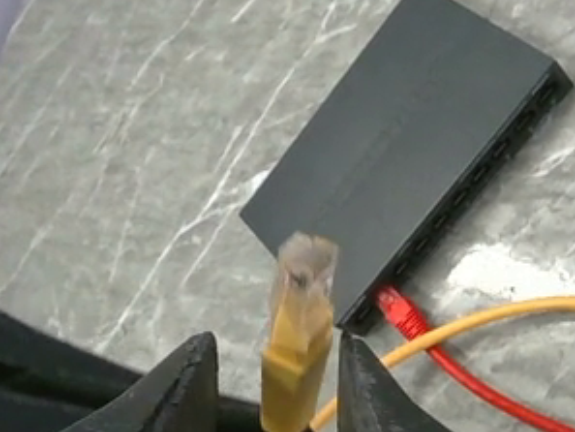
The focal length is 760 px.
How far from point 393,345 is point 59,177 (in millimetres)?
343

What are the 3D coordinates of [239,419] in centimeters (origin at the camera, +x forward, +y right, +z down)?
(16.1, -1.0, 4.4)

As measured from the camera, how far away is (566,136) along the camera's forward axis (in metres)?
0.35

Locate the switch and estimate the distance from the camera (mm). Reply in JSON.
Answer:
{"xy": [413, 150], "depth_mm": 371}

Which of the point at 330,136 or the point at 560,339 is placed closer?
the point at 560,339

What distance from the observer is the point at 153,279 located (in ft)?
1.63

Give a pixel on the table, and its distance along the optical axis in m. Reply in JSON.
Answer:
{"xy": [151, 33], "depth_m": 0.584}

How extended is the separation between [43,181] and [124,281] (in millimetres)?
152

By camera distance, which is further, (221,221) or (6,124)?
(6,124)

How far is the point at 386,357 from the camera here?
0.36 m

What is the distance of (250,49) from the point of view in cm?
50.7

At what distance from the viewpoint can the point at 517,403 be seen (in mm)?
318

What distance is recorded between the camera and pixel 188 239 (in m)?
0.49

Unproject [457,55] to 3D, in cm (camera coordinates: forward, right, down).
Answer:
(37.1, 8.2, -7.7)

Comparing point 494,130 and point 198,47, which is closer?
point 494,130

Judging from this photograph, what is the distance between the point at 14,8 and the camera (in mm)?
789

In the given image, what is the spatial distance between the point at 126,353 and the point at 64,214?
0.14m

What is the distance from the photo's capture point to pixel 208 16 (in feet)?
1.79

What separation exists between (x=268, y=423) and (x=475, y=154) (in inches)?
8.82
